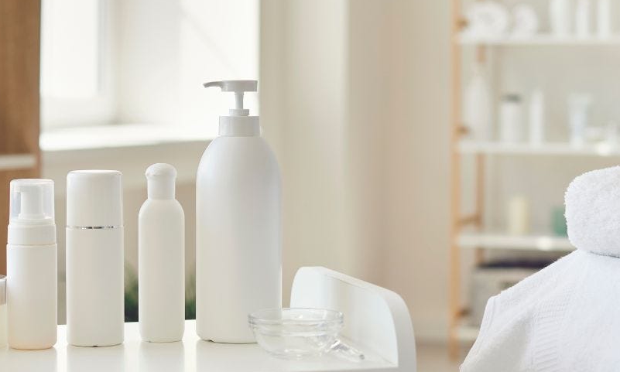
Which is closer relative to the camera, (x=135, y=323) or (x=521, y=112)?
(x=135, y=323)

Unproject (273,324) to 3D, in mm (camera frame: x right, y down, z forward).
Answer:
(-38, 146, 1341)

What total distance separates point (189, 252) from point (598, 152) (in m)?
1.36

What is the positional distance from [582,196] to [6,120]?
1.37m

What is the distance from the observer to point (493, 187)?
15.3 feet

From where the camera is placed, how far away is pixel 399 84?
15.6 feet

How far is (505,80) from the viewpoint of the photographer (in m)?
4.63

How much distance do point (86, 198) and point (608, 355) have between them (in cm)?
59

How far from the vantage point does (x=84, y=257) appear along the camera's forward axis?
139 centimetres

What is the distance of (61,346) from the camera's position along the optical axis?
4.66 ft

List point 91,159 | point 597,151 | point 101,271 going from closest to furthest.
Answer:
1. point 101,271
2. point 91,159
3. point 597,151

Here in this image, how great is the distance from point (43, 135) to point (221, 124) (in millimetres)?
2242

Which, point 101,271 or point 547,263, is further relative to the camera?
point 547,263

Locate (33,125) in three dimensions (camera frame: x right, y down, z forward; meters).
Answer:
(-0.53, -0.12, 2.51)

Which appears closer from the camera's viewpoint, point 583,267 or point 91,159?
point 583,267

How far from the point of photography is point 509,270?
174 inches

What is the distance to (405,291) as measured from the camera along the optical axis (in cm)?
476

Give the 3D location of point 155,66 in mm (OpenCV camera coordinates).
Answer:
(-485, -379, 4081)

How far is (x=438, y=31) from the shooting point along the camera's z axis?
4.70 meters

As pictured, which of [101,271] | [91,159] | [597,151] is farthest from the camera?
[597,151]

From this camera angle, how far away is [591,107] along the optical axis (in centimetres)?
452

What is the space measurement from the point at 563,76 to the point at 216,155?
3.33 metres

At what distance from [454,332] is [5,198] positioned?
7.03 ft
